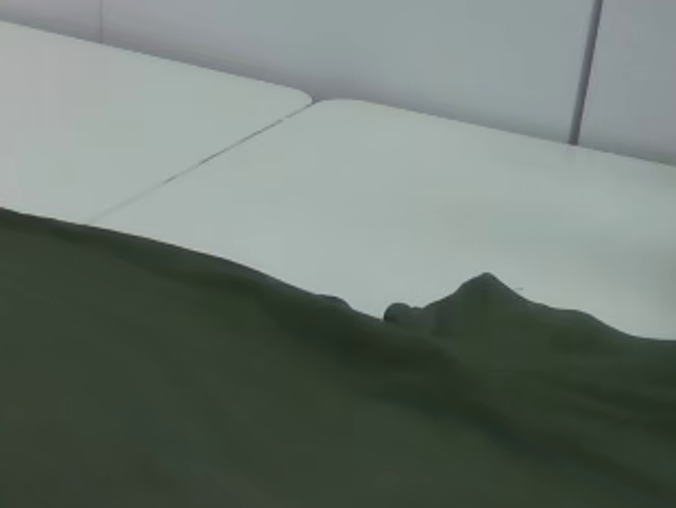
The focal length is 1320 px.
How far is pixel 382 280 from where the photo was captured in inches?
26.10

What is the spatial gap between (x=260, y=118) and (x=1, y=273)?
0.974 feet

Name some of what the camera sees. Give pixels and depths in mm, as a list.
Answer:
- table (502, 192): 791 mm

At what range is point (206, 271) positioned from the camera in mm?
635

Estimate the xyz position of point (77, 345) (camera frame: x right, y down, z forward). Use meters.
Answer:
(-0.111, 0.039, 0.564)

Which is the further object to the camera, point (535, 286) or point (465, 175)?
point (465, 175)

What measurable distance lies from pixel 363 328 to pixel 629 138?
1.181ft

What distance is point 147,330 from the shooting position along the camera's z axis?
582 mm

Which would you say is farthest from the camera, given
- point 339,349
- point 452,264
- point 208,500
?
point 452,264

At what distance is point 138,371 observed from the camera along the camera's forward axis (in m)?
0.55

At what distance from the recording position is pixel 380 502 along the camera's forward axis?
0.48 m

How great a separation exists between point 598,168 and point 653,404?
330 millimetres

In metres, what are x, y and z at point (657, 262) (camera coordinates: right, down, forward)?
(0.169, 0.004, 0.719)

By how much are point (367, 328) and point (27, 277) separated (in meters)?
0.17

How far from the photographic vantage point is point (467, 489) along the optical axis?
492 mm

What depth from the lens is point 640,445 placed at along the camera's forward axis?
0.52 m

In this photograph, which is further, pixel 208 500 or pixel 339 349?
pixel 339 349

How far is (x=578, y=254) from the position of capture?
0.72 m
